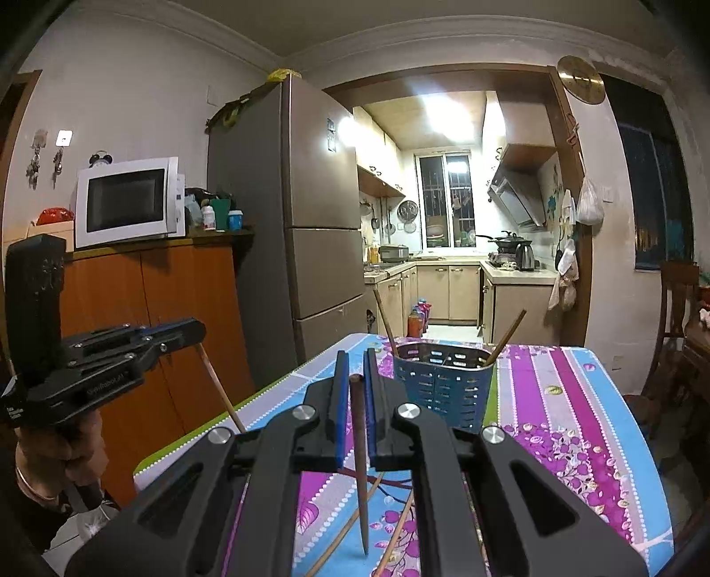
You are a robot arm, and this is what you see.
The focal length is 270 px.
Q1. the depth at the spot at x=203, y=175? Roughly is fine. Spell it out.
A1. one hundred nineteen centimetres

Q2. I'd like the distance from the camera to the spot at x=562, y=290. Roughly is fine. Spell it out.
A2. one hundred twenty-seven centimetres

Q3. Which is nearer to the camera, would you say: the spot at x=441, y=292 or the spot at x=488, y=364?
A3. the spot at x=488, y=364

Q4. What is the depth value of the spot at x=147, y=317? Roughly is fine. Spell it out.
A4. sixty-seven centimetres

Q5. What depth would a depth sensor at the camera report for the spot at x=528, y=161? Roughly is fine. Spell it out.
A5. one hundred sixty-three centimetres

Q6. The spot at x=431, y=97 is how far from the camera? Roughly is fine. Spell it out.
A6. one hundred ninety-one centimetres

